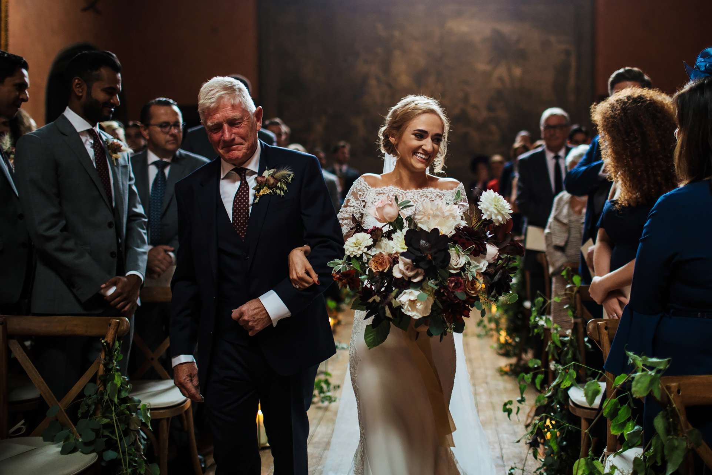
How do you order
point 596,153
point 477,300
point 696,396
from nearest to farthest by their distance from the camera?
point 696,396
point 477,300
point 596,153

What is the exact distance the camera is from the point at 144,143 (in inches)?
279

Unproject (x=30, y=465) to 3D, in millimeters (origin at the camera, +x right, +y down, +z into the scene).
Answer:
(-1204, 843, 2498)

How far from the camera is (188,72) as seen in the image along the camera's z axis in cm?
1266

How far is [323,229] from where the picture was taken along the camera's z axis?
257 centimetres

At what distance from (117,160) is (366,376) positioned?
1.74 meters

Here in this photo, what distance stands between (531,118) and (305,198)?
36.7 ft

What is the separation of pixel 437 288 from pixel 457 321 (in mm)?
137

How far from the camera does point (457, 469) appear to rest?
3.01 m

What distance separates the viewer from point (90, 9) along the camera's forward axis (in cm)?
1048

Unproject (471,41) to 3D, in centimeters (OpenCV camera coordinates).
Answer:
(223, -377, 1300)

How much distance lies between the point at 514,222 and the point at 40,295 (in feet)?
23.3

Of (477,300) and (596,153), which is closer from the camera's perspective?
(477,300)

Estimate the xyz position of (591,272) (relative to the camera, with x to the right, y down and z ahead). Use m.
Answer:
(1.29, 0.19, 3.70)

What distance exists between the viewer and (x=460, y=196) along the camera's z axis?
245 cm

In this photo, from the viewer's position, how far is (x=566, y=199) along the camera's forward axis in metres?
5.01

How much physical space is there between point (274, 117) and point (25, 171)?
1012 cm

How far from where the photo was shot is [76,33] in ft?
32.5

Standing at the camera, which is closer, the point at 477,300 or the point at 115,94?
the point at 477,300

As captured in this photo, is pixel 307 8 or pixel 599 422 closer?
pixel 599 422

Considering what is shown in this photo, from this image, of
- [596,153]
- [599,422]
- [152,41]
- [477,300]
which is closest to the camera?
[477,300]

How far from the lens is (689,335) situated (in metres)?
2.03

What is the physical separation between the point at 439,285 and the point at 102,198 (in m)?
1.88
